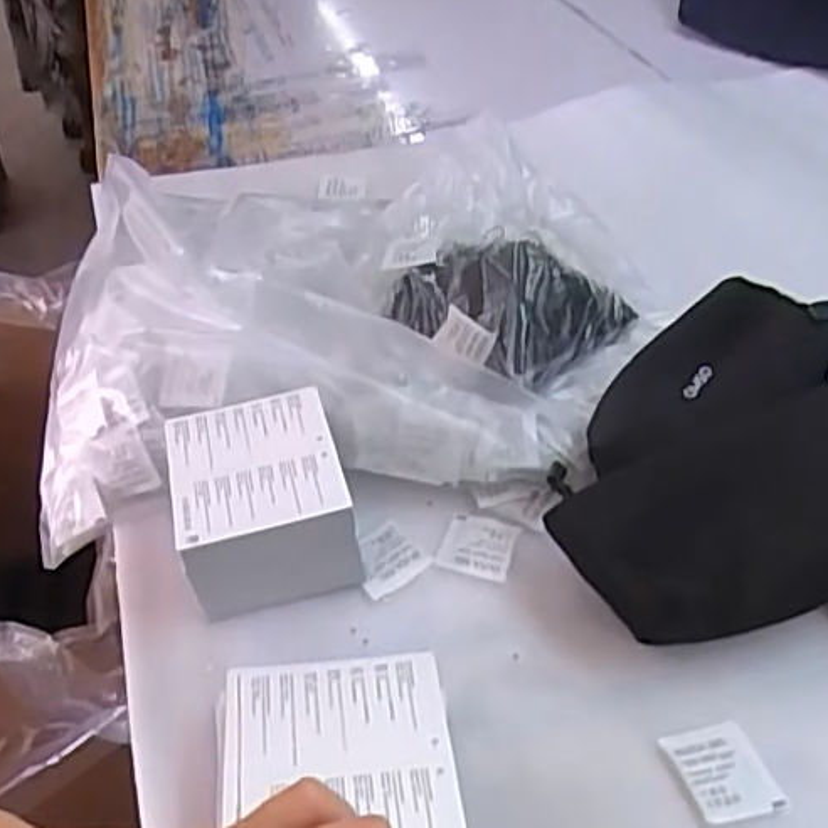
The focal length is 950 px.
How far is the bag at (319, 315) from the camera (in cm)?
65.9
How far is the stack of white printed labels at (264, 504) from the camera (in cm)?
52.3
